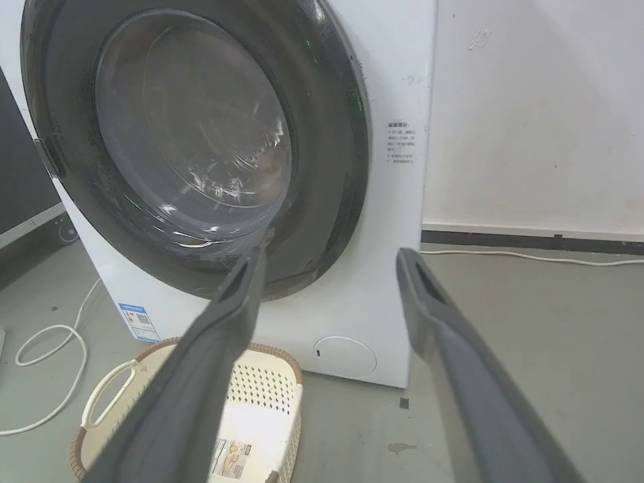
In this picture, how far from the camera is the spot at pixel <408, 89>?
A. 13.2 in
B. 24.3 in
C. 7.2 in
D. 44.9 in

A

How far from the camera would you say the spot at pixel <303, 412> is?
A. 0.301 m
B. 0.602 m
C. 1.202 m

B

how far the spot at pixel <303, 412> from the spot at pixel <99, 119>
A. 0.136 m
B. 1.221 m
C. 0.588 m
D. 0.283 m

C

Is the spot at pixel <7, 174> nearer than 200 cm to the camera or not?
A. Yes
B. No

A

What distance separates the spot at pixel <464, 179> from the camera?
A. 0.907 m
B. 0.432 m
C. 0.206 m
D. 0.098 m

A

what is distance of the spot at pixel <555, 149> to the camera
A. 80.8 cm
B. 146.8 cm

A

